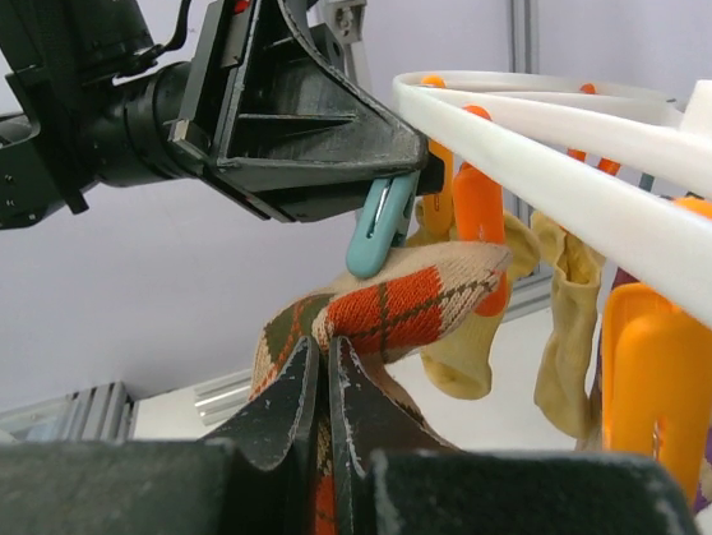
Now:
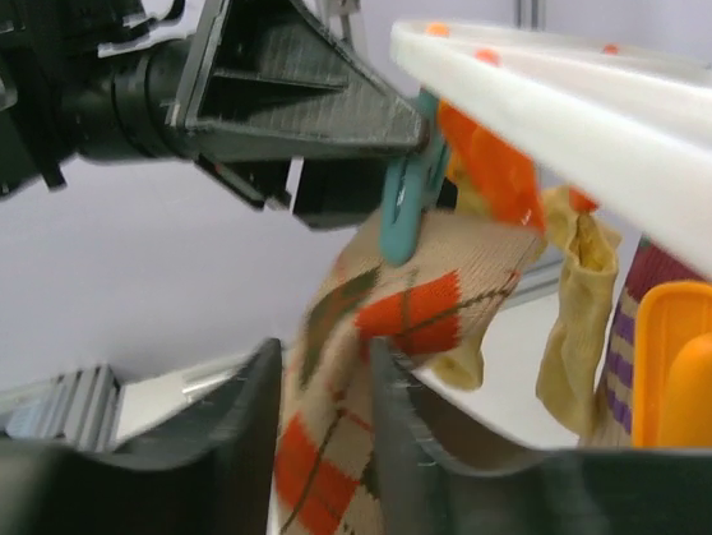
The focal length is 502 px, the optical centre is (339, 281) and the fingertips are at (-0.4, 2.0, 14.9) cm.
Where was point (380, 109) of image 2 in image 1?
[385, 135]
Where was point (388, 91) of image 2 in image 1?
[391, 118]
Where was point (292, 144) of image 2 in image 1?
[309, 172]
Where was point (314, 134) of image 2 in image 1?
[327, 161]
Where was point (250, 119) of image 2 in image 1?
[272, 153]
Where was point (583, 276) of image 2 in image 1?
[569, 289]
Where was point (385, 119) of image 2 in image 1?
[389, 143]
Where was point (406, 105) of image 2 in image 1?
[407, 129]
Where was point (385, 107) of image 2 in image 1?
[389, 133]
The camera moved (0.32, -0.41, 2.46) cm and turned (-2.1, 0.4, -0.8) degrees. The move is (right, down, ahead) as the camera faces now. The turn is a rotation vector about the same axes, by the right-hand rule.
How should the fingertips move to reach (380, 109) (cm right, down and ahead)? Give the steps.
Match in image 1: (385, 135)
Lens distortion: small
With the camera's turn undone = (385, 135) rotated by (2.1, -0.4, 0.8) degrees = (384, 116)
Disparity in y = 116 - 109 = 7 px, too small to triangulate
Estimated depth: about 16.1 cm
Right of the camera = (x - centre x) * depth / focal length = (380 - 339) * 16.1 / 502 = 1.3 cm
Down from the camera = (y - centre y) * depth / focal length = (109 - 281) * 16.1 / 502 = -5.5 cm
From the fingertips = (right, down, depth) - fingertips = (1.3, -5.5, 16.1) - (-0.4, 2.0, 14.9) = (1.7, -7.5, 1.2) cm
Between the fingers? no
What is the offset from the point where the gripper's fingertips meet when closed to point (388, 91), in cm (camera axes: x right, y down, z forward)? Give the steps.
Match in image 1: (391, 118)
Lens distortion: too large to triangulate
Estimated depth: about 16.2 cm
Right of the camera = (x - centre x) * depth / focal length = (388 - 339) * 16.2 / 502 = 1.6 cm
Down from the camera = (y - centre y) * depth / focal length = (91 - 281) * 16.2 / 502 = -6.1 cm
From the fingertips = (right, down, depth) - fingertips = (1.6, -6.1, 16.2) - (-0.4, 2.0, 14.9) = (2.0, -8.1, 1.3) cm
Between the fingers? no
